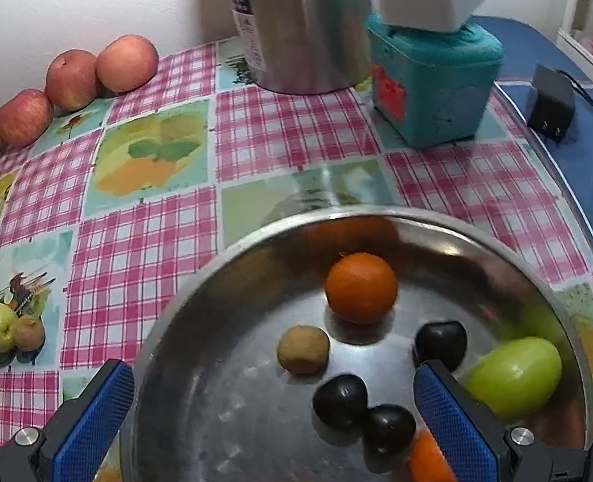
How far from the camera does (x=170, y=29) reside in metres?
0.358

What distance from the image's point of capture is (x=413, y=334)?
0.178m

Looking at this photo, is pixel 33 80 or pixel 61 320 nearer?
pixel 61 320

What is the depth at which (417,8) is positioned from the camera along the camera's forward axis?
161 millimetres

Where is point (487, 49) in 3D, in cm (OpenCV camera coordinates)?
(12.5, -12.4, 17.6)

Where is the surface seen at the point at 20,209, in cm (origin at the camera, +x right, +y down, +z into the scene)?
(-27.7, -3.8, 27.3)

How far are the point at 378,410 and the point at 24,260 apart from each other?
0.301m

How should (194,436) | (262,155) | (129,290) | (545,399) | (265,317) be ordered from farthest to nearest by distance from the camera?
(262,155) > (129,290) > (265,317) > (194,436) > (545,399)

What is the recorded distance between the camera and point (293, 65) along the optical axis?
27.2cm

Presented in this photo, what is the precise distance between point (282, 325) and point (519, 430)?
0.458 ft

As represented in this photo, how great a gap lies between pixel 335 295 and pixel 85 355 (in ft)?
0.546

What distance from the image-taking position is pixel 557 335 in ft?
0.451

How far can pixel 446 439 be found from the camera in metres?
0.081

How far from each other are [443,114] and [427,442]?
198 millimetres

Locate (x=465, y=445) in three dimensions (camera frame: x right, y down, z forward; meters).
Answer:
(0.044, 0.051, 0.070)

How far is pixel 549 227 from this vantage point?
0.654 ft

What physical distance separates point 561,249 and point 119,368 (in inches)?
10.19

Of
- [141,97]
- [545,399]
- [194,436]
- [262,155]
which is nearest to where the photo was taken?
[545,399]

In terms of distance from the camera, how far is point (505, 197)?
0.216 metres

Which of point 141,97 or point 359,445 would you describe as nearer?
point 359,445

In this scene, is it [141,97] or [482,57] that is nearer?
[482,57]

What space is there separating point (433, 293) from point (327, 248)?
6.5 centimetres

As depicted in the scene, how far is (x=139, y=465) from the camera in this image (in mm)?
128
